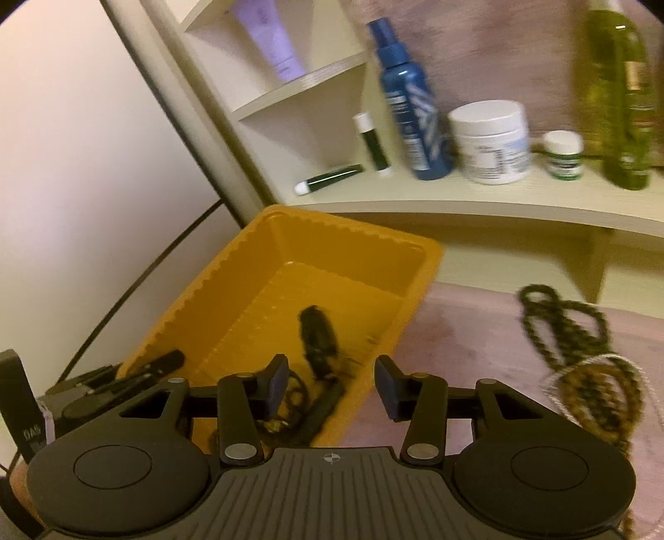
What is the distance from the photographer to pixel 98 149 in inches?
13.92

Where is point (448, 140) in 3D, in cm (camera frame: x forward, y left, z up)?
(24.8, -10.8, 13.4)

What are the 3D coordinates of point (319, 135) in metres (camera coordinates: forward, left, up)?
(0.378, 0.015, 0.201)

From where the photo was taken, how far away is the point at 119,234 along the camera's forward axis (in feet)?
1.36

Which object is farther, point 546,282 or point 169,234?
point 169,234

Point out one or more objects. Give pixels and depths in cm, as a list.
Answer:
- black wristwatch (317,336): 26.9 cm

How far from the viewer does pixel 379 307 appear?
0.32 m

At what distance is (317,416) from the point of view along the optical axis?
23.9cm

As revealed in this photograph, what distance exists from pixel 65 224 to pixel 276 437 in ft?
1.43

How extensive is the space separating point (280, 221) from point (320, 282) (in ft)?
0.28

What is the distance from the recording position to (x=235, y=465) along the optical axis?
0.05 m

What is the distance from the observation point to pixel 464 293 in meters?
0.29

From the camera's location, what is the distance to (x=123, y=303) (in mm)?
437

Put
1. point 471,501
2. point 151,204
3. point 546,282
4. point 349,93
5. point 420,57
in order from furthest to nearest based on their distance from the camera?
point 151,204 → point 349,93 → point 546,282 → point 420,57 → point 471,501

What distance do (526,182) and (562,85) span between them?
98 millimetres

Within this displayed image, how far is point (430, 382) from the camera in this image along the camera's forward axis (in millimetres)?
88

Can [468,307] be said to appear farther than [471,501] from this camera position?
Yes

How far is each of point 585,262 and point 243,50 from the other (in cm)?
44.7
